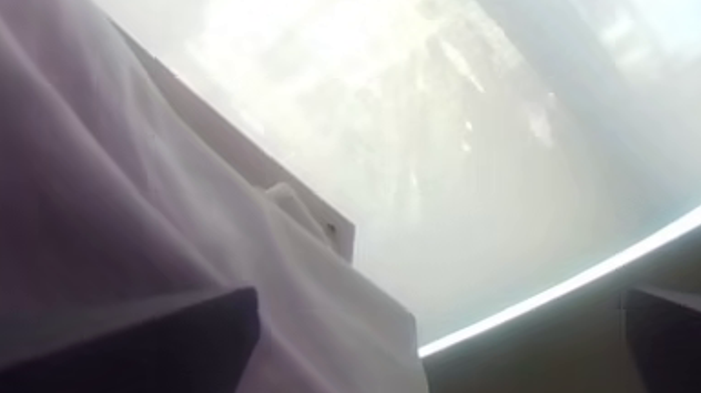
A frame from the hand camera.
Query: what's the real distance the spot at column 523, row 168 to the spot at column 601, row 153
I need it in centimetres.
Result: 7.9 centimetres.
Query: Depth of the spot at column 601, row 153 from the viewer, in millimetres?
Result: 572 millimetres.
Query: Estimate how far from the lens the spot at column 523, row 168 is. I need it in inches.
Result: 23.6 inches.
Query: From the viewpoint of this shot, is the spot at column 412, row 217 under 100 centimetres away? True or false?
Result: True.
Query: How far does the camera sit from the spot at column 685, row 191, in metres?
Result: 0.572 metres.
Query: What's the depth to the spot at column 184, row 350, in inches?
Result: 3.4 inches.
